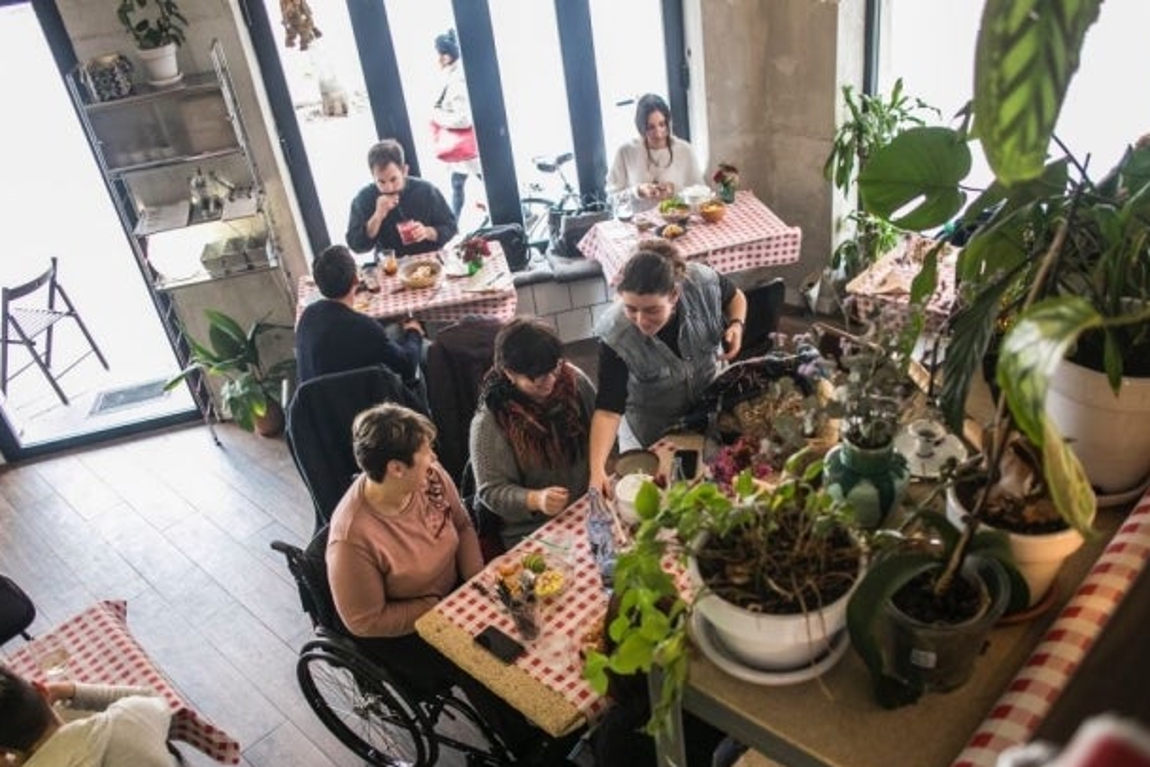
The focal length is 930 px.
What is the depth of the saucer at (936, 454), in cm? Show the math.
Edges: (898, 451), (966, 451)
Physical size parallel to the image plane: about 11.0 cm
Size in pixels = 966 - 898 = 68 px
Depth = focal length * physical size / size in pixels = 930 * 11.0 / 68 = 150.4 cm
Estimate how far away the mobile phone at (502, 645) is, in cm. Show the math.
Edges: (480, 631), (520, 657)
Physical size parallel to the image plane: about 12.4 cm
Size in pixels = sqrt((520 - 480)^2 + (657 - 631)^2) = 48 px
Depth = focal length * physical size / size in pixels = 930 * 12.4 / 48 = 240.2 cm
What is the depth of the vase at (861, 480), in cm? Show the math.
Edges: (866, 448), (866, 531)
Physical size parallel to the image plane: about 11.8 cm
Size in pixels = 531 - 448 = 83 px
Depth = focal length * physical size / size in pixels = 930 * 11.8 / 83 = 132.2 cm
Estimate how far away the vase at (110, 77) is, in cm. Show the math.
Edges: (81, 77), (133, 77)
Physical size parallel to the image plane: about 24.1 cm
Size in pixels = 133 - 81 = 52 px
Depth = focal length * physical size / size in pixels = 930 * 24.1 / 52 = 431.0 cm
